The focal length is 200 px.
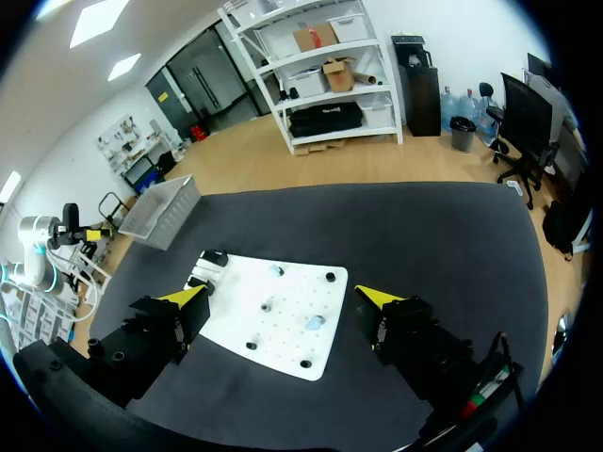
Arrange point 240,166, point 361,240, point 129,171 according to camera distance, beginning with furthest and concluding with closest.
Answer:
1. point 129,171
2. point 240,166
3. point 361,240

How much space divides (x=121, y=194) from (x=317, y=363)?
4446mm

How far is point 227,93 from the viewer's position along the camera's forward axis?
3.23 m

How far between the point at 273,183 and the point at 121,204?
9.051ft

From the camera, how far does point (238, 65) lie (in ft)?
8.81

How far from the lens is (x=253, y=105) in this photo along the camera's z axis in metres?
3.35

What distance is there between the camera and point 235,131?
352.6 centimetres

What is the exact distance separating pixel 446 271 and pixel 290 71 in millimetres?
2133

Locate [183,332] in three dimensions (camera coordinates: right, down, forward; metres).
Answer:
(-0.048, 0.052, 0.071)

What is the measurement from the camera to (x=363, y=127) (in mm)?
1668

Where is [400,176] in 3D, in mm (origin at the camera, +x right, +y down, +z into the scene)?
(850, -329, 1314)

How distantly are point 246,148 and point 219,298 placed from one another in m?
2.65

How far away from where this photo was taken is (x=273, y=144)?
94.70 inches

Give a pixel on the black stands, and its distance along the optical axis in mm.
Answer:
(208, 259), 355 mm

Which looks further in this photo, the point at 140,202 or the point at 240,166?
the point at 240,166

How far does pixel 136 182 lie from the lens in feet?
9.95

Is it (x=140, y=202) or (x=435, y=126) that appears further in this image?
(x=435, y=126)

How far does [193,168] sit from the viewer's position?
10.014 ft
